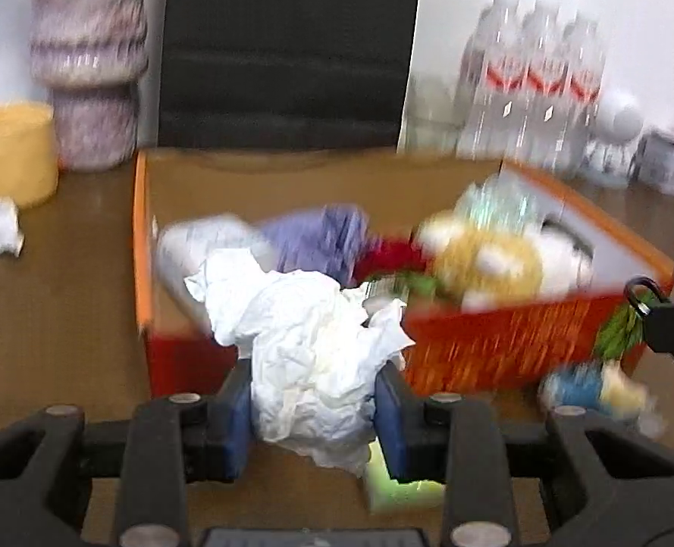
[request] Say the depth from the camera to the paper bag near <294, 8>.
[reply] 20.4 inches
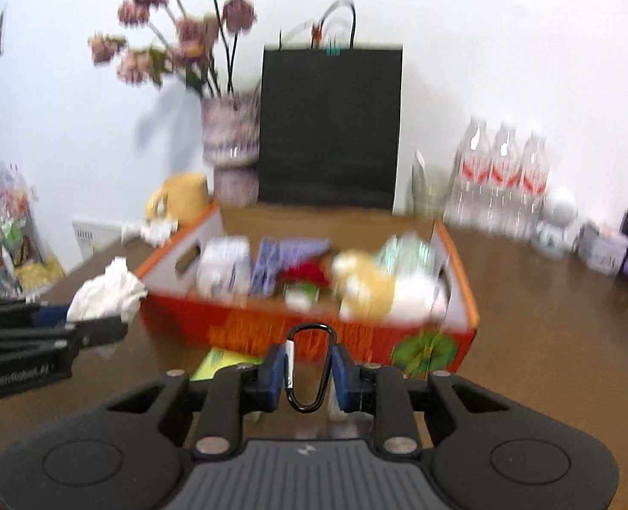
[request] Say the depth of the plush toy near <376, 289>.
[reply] 12.4 inches
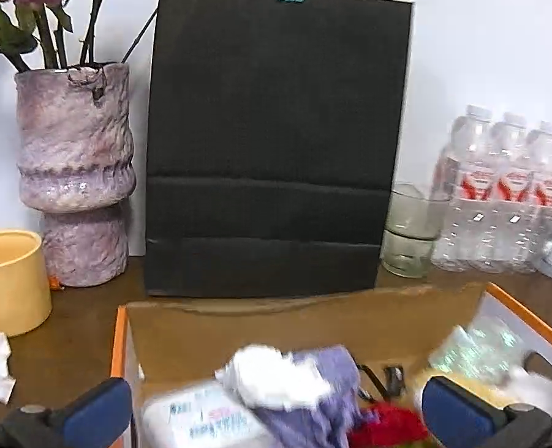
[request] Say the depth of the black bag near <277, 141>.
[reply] 17.9 inches
